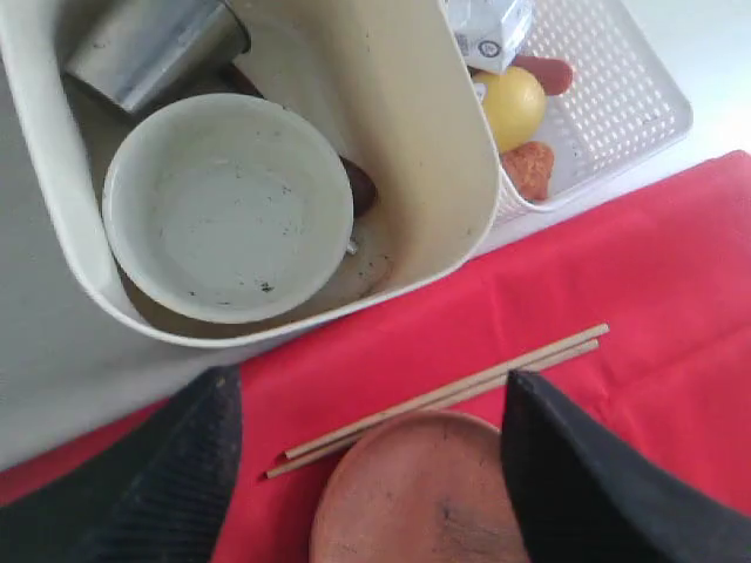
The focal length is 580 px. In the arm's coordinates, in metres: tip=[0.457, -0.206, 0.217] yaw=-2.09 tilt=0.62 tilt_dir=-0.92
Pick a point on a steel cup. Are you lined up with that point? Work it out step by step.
Steel cup: at (154, 48)
Spot straight below the gripper: (267, 388)
Offset right in the picture ≈ -0.072 m
Offset up in the picture ≈ 0.178 m
Picture right, in the arm's axes = (cos(yaw), sin(yaw)) = (cos(-2.09), sin(-2.09)) = (-0.496, -0.868)
Picture up, in the arm's axes = (-sin(yaw), cos(yaw)) = (0.868, -0.496)
Move = offset right × picture right + offset up × picture up = -0.072 × (-0.496, -0.868) + 0.178 × (0.868, -0.496) = (0.190, -0.026) m
Target = tip + move = (0.457, -0.206) + (0.190, -0.026) = (0.647, -0.232) m
Length of the move = √(0.190² + (-0.026)²) = 0.192 m
Lined up (within 0.02 m)? 0.192 ≥ 0.02, so no
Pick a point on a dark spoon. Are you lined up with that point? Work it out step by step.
Dark spoon: at (360, 189)
Spot straight below the gripper: (267, 388)
Offset right in the picture ≈ 0.053 m
Offset up in the picture ≈ 0.125 m
Picture right, in the arm's axes = (cos(yaw), sin(yaw)) = (cos(-2.09), sin(-2.09)) = (-0.496, -0.868)
Picture up, in the arm's axes = (-sin(yaw), cos(yaw)) = (0.868, -0.496)
Move = offset right × picture right + offset up × picture up = 0.053 × (-0.496, -0.868) + 0.125 × (0.868, -0.496) = (0.082, -0.108) m
Target = tip + move = (0.457, -0.206) + (0.082, -0.108) = (0.539, -0.314) m
Length of the move = √(0.082² + (-0.108)²) = 0.136 m
Lined up (within 0.02 m)? 0.136 ≥ 0.02, so no
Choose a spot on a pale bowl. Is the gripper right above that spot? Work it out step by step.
Pale bowl: at (229, 205)
Spot straight below the gripper: (267, 388)
Offset right in the picture ≈ -0.028 m
Offset up in the picture ≈ 0.110 m
Picture right, in the arm's axes = (cos(yaw), sin(yaw)) = (cos(-2.09), sin(-2.09)) = (-0.496, -0.868)
Picture up, in the arm's axes = (-sin(yaw), cos(yaw)) = (0.868, -0.496)
Move = offset right × picture right + offset up × picture up = -0.028 × (-0.496, -0.868) + 0.110 × (0.868, -0.496) = (0.109, -0.030) m
Target = tip + move = (0.457, -0.206) + (0.109, -0.030) = (0.566, -0.236) m
Length of the move = √(0.109² + (-0.030)²) = 0.113 m
Lined up (within 0.02 m)? 0.113 ≥ 0.02, so no
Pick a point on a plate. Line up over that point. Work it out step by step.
Plate: at (423, 499)
Spot straight below the gripper: (267, 388)
Offset right in the picture ≈ 0.095 m
Offset up in the picture ≈ -0.064 m
Picture right, in the arm's axes = (cos(yaw), sin(yaw)) = (cos(-2.09), sin(-2.09)) = (-0.496, -0.868)
Picture up, in the arm's axes = (-sin(yaw), cos(yaw)) = (0.868, -0.496)
Move = offset right × picture right + offset up × picture up = 0.095 × (-0.496, -0.868) + (-0.064) × (0.868, -0.496) = (-0.103, -0.051) m
Target = tip + move = (0.457, -0.206) + (-0.103, -0.051) = (0.354, -0.257) m
Length of the move = √((-0.103)² + (-0.051)²) = 0.115 m
Lined up before moving (within 0.02 m)? 0.115 ≥ 0.02, so no
